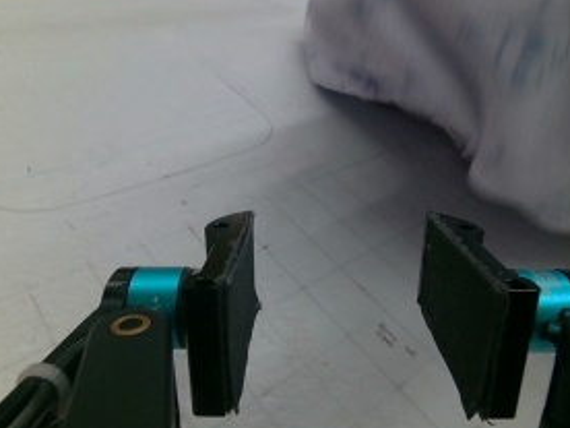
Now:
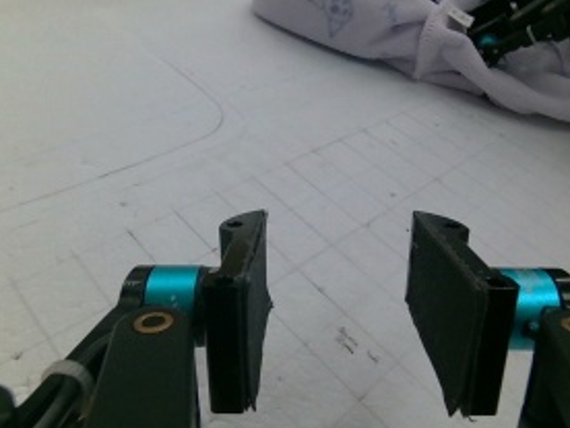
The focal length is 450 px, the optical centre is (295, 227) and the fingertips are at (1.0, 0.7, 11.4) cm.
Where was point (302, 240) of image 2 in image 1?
[346, 243]
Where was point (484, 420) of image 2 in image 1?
[503, 423]
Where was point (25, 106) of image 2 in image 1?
[97, 113]
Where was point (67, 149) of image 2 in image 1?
[133, 153]
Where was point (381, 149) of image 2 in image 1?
[419, 165]
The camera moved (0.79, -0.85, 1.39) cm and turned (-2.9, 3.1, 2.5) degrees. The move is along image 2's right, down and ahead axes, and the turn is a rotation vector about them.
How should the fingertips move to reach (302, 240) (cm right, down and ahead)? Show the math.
Match in image 1: (346, 243)
Lens distortion: small
Without the rotation = (346, 243) rotated by (2.9, -3.1, -2.5) degrees = (322, 218)
Disparity in y = 218 − 240 = -22 px
Pixels from centre = 218 − 227 = -9 px
Depth = (focal length × move down − pixels from centre × move ahead) ÷ disparity = (450 × (-0.85) − (-9) × 1.39) ÷ (-22) = (-382.5 − (-12.51)) ÷ (-22) = -369.99 ÷ (-22) = 16.8 cm
Right of the camera = (x − centre x) × depth ÷ focal length = (302 − 295) × 16.8 ÷ 450 = 0.3 cm
Down from the camera = (y − centre y) × depth ÷ focal length = (240 − 227) × 16.8 ÷ 450 = 0.5 cm
Offset = (right, down, depth) − fingertips = (0.3, 0.5, 16.8) − (1.0, 0.7, 11.4) = (-0.7, -0.2, 5.4) cm
Is that point where the fingertips would close? no
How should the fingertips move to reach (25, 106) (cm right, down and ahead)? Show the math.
Match in image 1: (97, 113)
Lens distortion: small
Without the rotation = (97, 113) rotated by (2.9, -3.1, -2.5) degrees = (59, 95)
Disparity in x = 59 − 25 = 34 px
Pixels from centre = 59 − 295 = -236 px
Depth = (focal length × move right − pixels from centre × move ahead) ÷ disparity = (450 × 0.79 − (-236) × 1.39) ÷ 34 = (355.5 − (-328.04)) ÷ 34 = 683.54 ÷ 34 = 20.1 cm
Right of the camera ≈ -12.2 cm
Down from the camera ≈ -5.5 cm
Offset = (right, down, depth) − fingertips = (-12.2, -5.5, 20.1) − (1.0, 0.7, 11.4) = (-13.2, -6.2, 8.7) cm
Is that point where the fingertips would close? no
